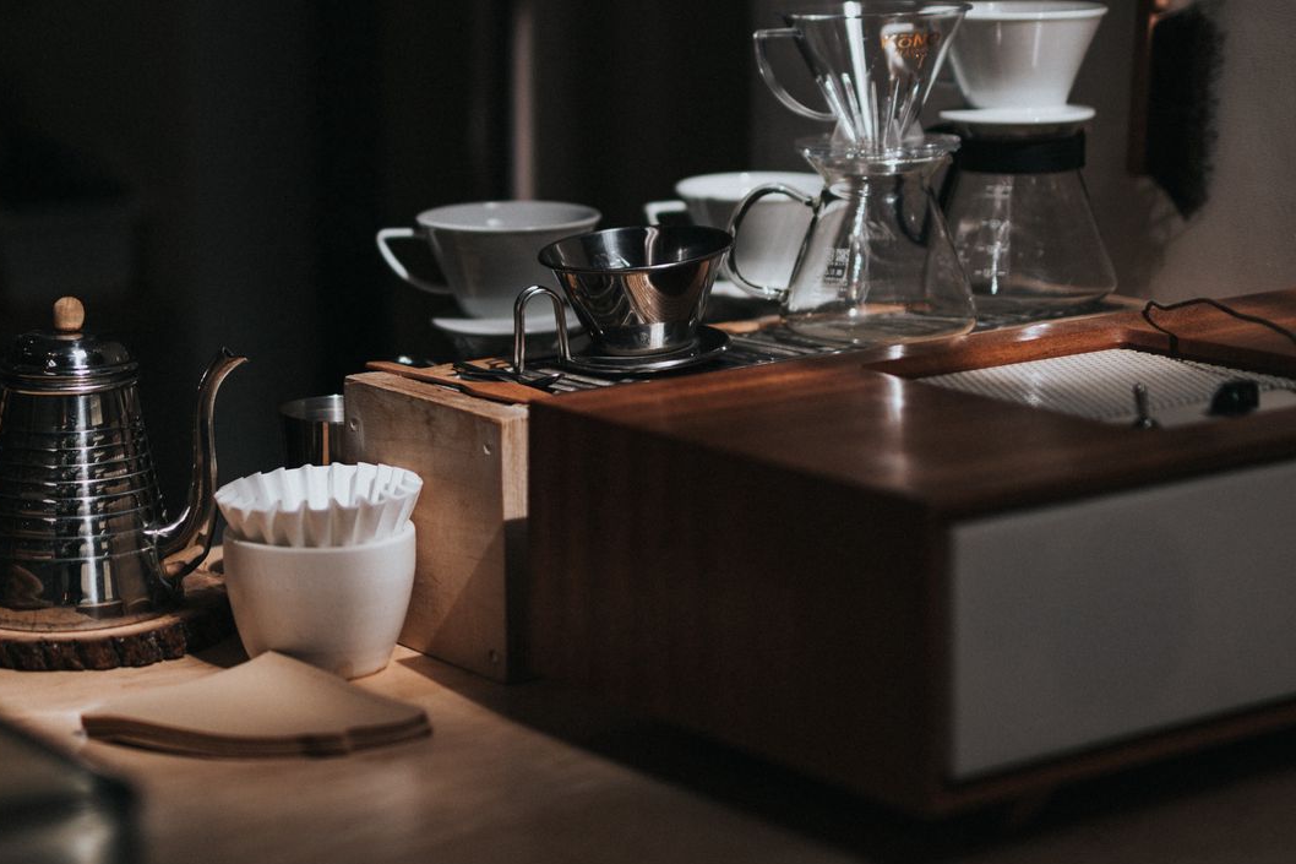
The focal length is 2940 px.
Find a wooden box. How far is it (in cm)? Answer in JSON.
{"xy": [455, 511], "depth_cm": 169.4}
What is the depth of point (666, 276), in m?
1.710
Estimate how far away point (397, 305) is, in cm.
208.8
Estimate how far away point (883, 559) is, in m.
1.392
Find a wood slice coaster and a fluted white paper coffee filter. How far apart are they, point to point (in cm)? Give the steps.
Wood slice coaster: at (86, 646), depth ≈ 168.8 cm
Fluted white paper coffee filter: at (321, 504), depth ≈ 168.2 cm
Difference in the image plane ≈ 15.8 cm
Depth difference = 168.8 − 168.2 = 0.6 cm
Straight-line distance = √(difference in the image plane² + depth difference²) = √(15.8² + 0.6²) = 15.8 cm
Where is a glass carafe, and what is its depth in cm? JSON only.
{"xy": [874, 251], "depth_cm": 181.1}
